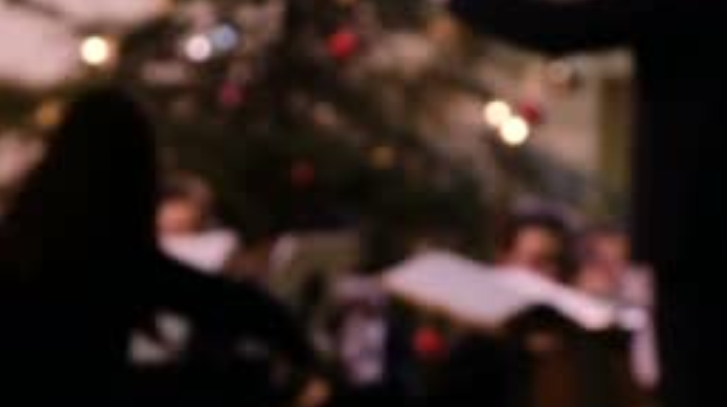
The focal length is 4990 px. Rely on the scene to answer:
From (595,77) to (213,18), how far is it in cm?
184

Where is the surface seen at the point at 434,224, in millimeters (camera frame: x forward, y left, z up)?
(12013, -170, -51)

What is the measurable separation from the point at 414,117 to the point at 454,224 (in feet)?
1.60

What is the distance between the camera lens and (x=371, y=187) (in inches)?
469

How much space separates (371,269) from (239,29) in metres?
0.72

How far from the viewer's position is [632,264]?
27.3ft

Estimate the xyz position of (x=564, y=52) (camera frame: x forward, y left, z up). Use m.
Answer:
(8.08, -0.33, 0.24)

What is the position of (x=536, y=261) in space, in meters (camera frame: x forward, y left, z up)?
(10.64, -0.37, -0.12)

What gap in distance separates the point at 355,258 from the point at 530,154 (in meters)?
3.81

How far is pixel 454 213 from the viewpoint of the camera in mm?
12019

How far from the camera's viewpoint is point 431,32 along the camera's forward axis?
12262 millimetres

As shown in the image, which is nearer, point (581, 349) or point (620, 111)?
point (581, 349)

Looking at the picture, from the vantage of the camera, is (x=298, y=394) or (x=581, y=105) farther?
(x=581, y=105)

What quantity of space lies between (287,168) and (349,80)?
46cm

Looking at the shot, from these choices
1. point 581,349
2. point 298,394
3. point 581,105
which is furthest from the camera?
point 581,105

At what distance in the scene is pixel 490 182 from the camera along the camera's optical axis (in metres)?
12.6

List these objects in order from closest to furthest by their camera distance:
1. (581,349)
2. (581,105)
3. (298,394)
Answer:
(298,394), (581,349), (581,105)

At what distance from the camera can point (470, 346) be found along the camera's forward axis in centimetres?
996

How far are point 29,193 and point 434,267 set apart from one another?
183cm

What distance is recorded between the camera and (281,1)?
39.7ft

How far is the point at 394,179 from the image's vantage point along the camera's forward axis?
1192cm

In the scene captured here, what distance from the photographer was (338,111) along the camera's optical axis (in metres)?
12.2
